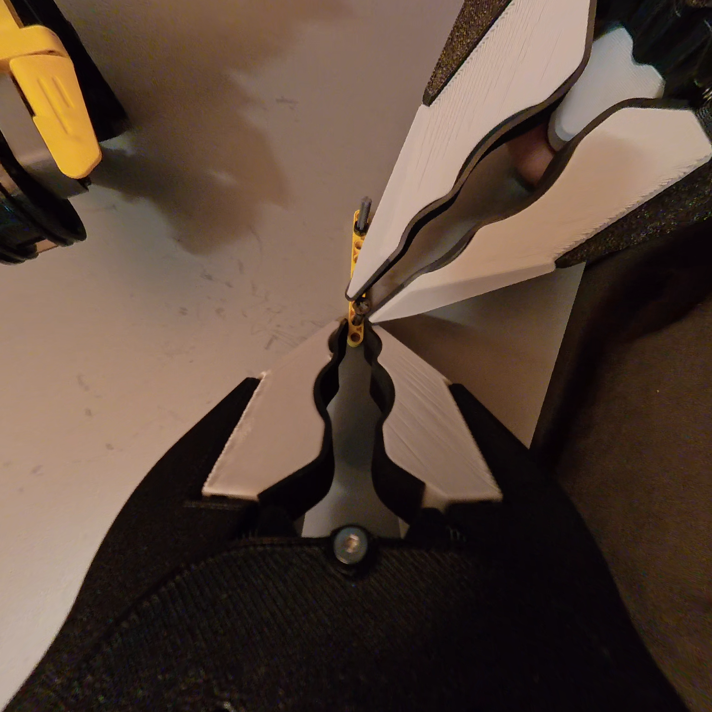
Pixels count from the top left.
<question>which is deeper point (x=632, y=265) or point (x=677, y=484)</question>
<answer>point (x=632, y=265)</answer>
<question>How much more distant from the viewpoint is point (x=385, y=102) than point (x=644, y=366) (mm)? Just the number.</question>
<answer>37</answer>
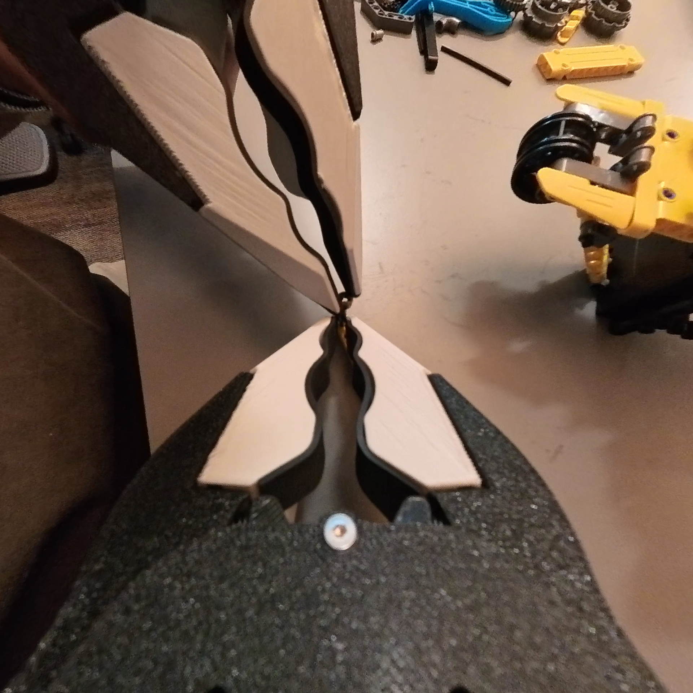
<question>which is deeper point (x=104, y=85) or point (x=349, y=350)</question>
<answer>point (x=349, y=350)</answer>
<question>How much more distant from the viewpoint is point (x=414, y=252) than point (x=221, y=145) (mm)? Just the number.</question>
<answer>98</answer>
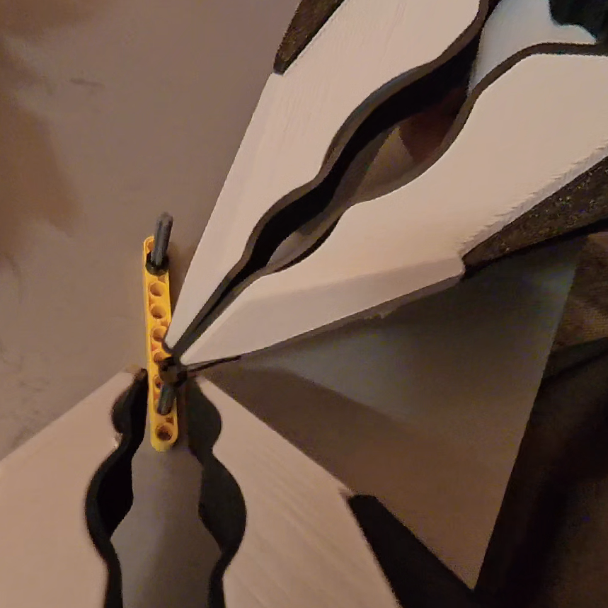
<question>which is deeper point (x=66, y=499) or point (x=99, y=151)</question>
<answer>point (x=99, y=151)</answer>
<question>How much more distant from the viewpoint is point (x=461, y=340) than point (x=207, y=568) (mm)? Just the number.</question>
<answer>72</answer>
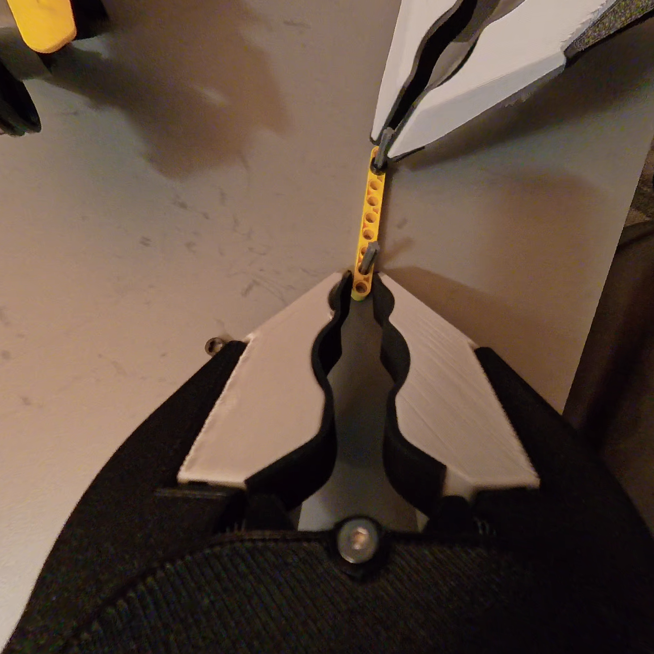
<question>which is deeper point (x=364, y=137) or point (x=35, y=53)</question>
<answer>point (x=364, y=137)</answer>
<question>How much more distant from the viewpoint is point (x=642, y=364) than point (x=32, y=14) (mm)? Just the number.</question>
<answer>53</answer>
